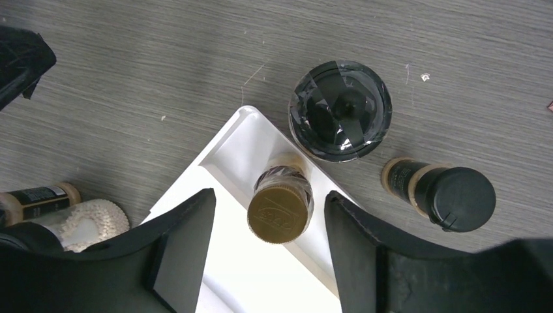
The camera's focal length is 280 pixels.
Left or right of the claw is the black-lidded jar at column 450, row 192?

Right

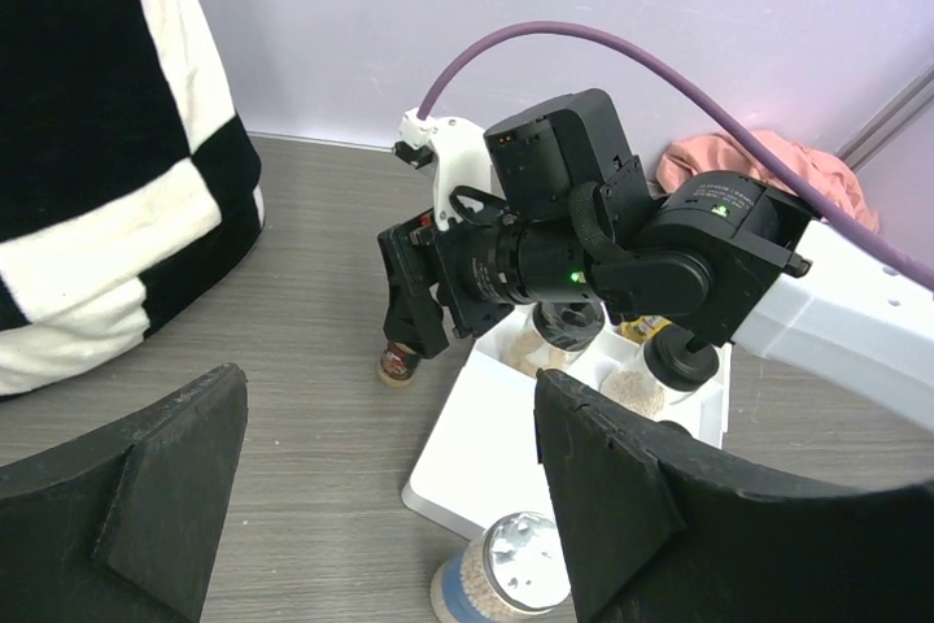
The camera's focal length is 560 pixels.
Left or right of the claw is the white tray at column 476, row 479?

Right

